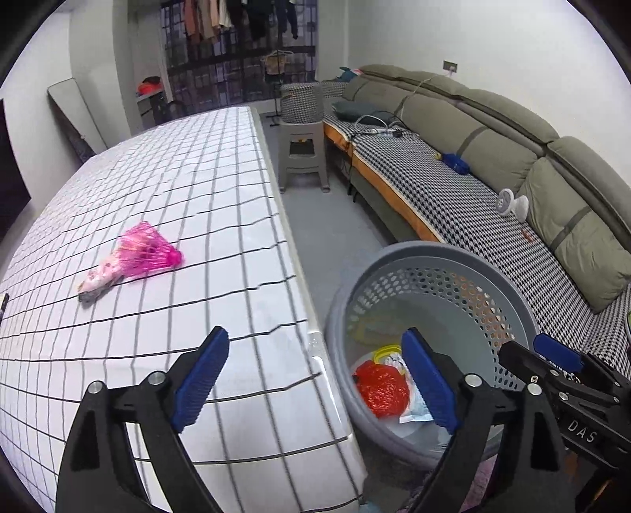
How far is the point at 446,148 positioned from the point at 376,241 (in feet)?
2.362

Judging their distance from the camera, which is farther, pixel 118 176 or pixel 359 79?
pixel 359 79

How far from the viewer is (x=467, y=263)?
28.2cm

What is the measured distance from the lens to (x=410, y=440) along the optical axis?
0.317m

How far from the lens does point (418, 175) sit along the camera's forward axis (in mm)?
936

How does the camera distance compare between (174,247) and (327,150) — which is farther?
(327,150)

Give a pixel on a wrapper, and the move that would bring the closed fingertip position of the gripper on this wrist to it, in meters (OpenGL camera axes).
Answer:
[138,256], offset (-0.183, 0.043, -0.070)

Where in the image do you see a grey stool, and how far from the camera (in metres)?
(302, 154), 1.548 metres

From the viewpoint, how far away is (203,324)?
0.186 meters

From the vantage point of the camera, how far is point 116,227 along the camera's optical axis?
28.1 centimetres

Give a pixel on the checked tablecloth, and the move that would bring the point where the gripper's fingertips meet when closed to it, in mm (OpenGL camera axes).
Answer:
(158,197), offset (-260, 145, -197)

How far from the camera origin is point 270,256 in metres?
0.236

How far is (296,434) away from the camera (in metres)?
0.128

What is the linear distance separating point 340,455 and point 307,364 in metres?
0.068

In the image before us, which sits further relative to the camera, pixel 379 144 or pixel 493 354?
pixel 379 144

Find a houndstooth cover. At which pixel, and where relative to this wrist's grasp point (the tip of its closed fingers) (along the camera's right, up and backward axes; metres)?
(454,197), offset (0.560, 0.306, -0.712)

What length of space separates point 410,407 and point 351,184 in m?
1.478

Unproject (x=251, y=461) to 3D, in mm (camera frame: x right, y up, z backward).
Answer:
(-43, -129, -115)

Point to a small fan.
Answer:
(513, 203)

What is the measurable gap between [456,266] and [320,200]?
1.369m

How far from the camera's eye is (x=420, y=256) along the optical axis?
294 mm

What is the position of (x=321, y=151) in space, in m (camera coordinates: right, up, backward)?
(0.036, 0.747, -1.481)
